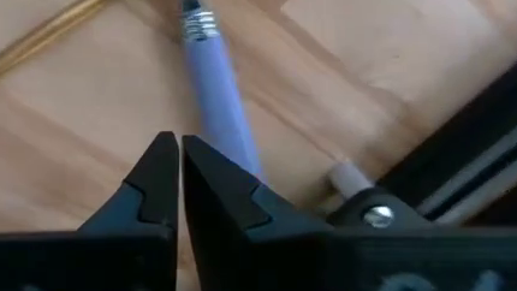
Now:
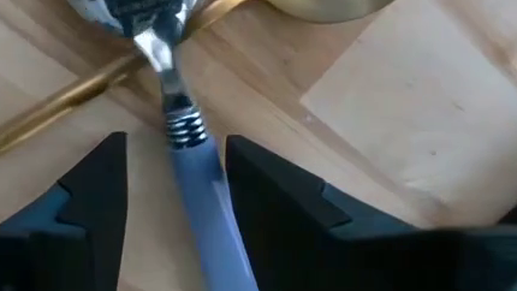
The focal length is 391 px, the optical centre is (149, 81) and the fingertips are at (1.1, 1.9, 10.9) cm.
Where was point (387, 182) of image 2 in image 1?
[357, 81]
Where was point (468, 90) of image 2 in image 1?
[426, 0]
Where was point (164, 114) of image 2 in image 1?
[178, 13]
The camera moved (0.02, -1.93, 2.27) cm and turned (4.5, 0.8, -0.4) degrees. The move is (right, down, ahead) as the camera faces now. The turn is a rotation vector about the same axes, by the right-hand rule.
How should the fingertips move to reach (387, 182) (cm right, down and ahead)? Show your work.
Same point in image 1: (357, 81)
Lens distortion: small
Without the rotation = (357, 81) rotated by (-4.5, -0.8, 0.4) degrees = (351, 113)
Shift in y = 113 - 182 = -69 px
Pixels from centre = 113 - 81 = 32 px
Depth = (focal length * move down - pixels from centre * move ahead) / shift = (391 * (-1.93) - 32 * 2.27) / (-69) = (-754.63 - 72.64) / (-69) = -827.27 / (-69) = 12.0 cm
Right of the camera = (x - centre x) * depth / focal length = (387 - 149) * 12.0 / 391 = 7.3 cm
Down from the camera = (y - centre y) * depth / focal length = (182 - 81) * 12.0 / 391 = 3.1 cm
Offset = (right, down, depth) - fingertips = (7.3, 3.1, 12.0) - (1.1, 1.9, 10.9) = (6.2, 1.2, 1.1) cm
If I closed now, would that point be between the fingertips? no
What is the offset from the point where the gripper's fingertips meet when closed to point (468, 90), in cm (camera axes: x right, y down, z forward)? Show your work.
Same point in image 1: (426, 0)
Lens distortion: small
Without the rotation = (426, 0) rotated by (-4.5, -0.8, 0.4) degrees = (415, 34)
Shift in y = 34 - 90 = -56 px
Pixels from centre = 34 - 81 = -47 px
Depth = (focal length * move down - pixels from centre * move ahead) / shift = (391 * (-1.93) - (-47) * 2.27) / (-56) = (-754.63 - (-106.69)) / (-56) = -647.94 / (-56) = 11.6 cm
Right of the camera = (x - centre x) * depth / focal length = (468 - 149) * 11.6 / 391 = 9.5 cm
Down from the camera = (y - centre y) * depth / focal length = (90 - 81) * 11.6 / 391 = 0.3 cm
Offset = (right, down, depth) - fingertips = (9.5, 0.3, 11.6) - (1.1, 1.9, 10.9) = (8.4, -1.6, 0.7) cm
If I closed now, would that point be between the fingertips? no
